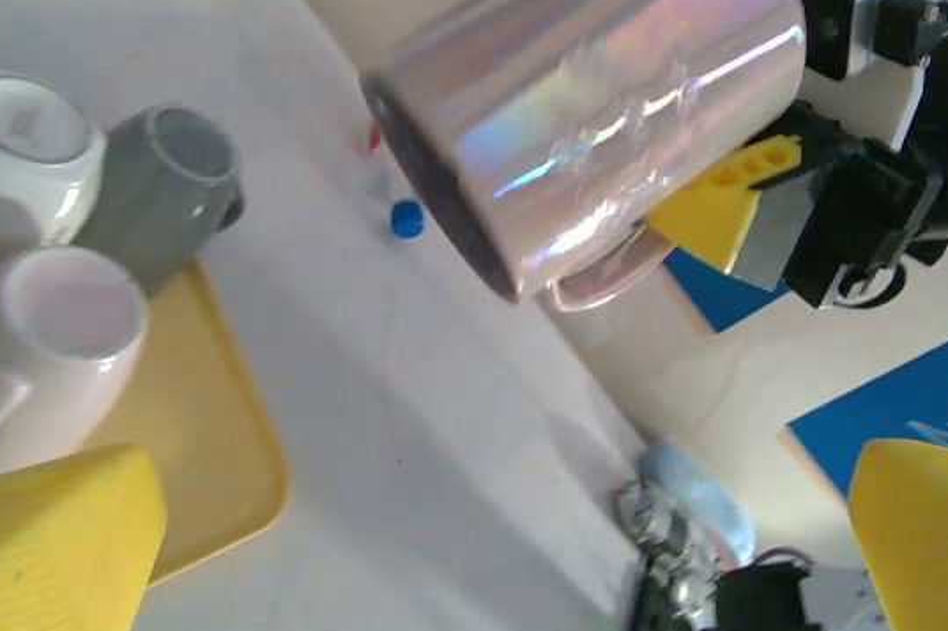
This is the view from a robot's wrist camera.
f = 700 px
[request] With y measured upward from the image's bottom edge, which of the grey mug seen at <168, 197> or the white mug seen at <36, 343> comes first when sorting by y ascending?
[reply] The white mug
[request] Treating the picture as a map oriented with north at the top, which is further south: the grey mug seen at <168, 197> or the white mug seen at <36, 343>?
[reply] The white mug
